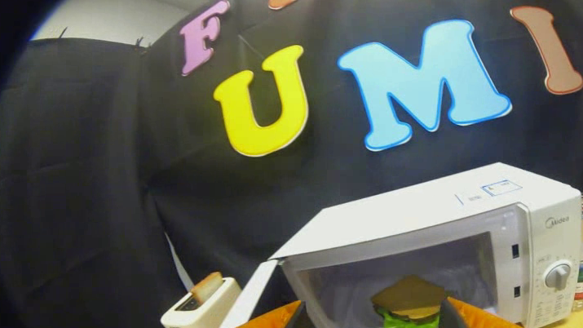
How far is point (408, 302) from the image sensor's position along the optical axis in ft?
1.018

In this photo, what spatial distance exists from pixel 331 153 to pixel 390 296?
40.9cm

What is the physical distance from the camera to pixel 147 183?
920mm

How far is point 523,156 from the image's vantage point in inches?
17.13

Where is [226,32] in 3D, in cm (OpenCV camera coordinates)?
(-26.6, -52.3, 81.1)

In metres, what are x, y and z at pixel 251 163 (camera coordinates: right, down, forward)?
(-0.114, -0.004, 0.754)

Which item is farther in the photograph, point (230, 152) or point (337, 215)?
point (230, 152)

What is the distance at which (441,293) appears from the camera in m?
0.299

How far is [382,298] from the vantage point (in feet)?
1.133

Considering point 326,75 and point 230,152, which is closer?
point 326,75

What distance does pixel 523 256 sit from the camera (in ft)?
0.621

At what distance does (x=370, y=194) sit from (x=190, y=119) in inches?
25.45

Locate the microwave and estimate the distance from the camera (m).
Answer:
[448, 229], 0.223 m

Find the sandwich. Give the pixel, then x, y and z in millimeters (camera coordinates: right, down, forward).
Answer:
(408,304), at (156, 231, 304)

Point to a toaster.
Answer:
(200, 308)

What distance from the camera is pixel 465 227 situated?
0.713ft

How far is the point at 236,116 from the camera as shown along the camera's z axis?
775mm

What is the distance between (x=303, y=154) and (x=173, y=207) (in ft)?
1.780

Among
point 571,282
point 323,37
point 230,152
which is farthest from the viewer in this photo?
point 230,152

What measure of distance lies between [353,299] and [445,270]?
186mm
